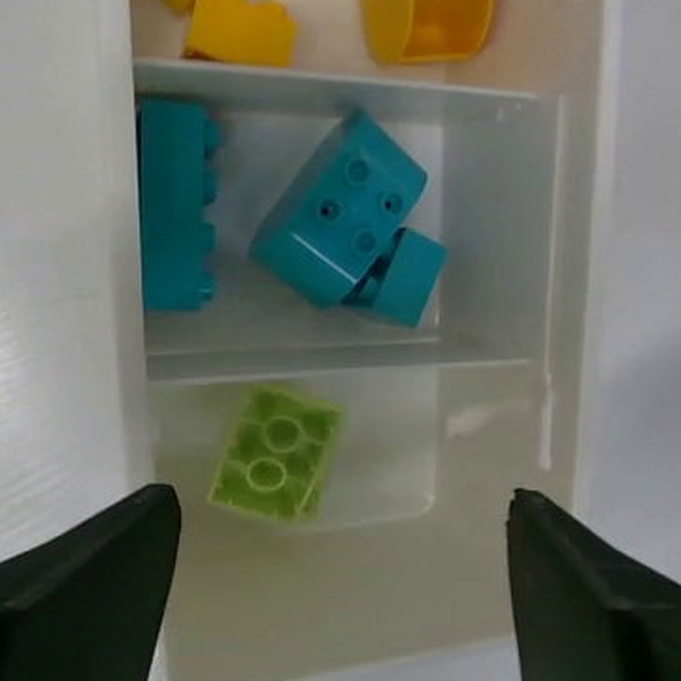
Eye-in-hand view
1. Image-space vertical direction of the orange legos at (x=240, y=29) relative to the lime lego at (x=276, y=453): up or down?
Up
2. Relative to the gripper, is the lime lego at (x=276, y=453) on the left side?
Yes
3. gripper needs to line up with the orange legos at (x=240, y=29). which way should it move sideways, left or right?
Left
